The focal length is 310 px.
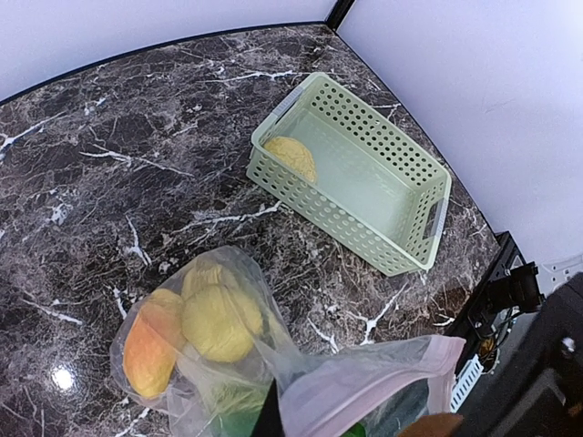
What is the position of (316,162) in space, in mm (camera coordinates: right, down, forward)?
(53, -92, 495)

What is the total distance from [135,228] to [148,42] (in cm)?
38.2

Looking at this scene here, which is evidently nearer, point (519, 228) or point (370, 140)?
point (370, 140)

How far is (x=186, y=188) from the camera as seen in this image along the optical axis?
40.4 cm

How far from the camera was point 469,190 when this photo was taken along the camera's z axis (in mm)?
688

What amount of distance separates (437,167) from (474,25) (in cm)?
35.9

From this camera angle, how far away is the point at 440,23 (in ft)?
1.80

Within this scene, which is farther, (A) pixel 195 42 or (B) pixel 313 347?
(A) pixel 195 42

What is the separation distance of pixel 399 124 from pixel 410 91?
15.0 centimetres

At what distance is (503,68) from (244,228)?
61.7 centimetres

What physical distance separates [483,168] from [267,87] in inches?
20.84

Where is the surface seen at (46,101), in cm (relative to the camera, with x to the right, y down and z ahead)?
(-37.5, -18.7, 37.1)

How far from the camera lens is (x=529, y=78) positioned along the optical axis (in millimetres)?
456

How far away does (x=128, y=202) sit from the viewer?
369 millimetres

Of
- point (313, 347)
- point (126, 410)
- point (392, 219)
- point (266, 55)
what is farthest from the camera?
point (266, 55)

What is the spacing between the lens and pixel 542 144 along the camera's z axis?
49.5 centimetres

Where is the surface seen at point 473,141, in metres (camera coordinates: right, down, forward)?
(0.447, -0.185, 0.629)

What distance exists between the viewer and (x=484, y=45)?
50.0 centimetres

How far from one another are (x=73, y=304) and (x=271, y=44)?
1.945ft

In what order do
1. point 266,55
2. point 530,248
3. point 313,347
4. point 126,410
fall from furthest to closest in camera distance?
point 530,248 → point 266,55 → point 313,347 → point 126,410

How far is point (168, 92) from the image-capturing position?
17.89 inches

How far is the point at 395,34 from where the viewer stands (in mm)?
646
